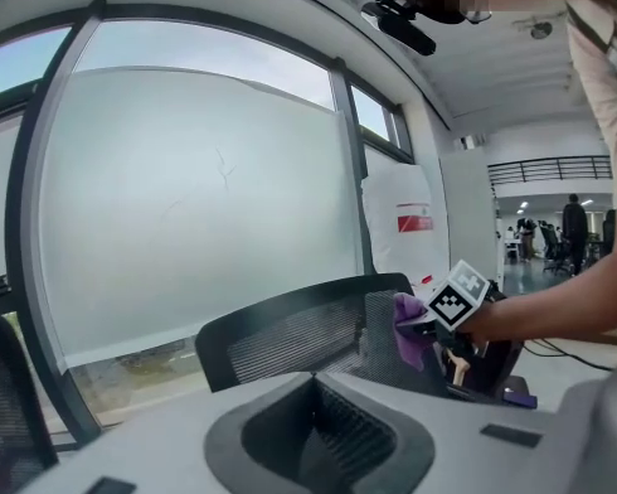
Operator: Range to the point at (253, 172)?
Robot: Approximately 90.4 cm
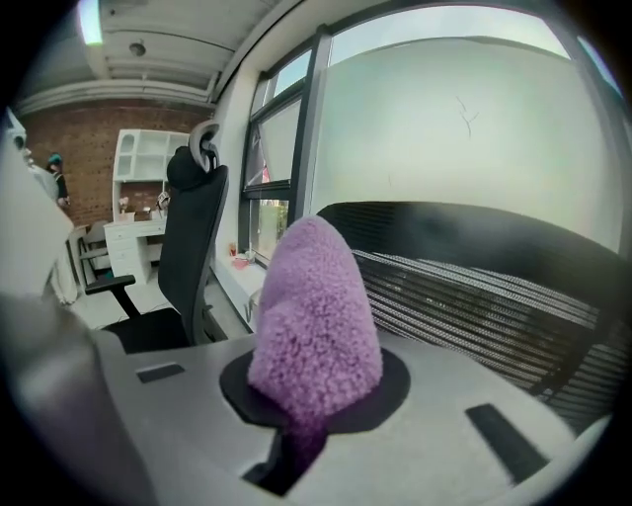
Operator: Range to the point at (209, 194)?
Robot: Approximately 27.1 cm
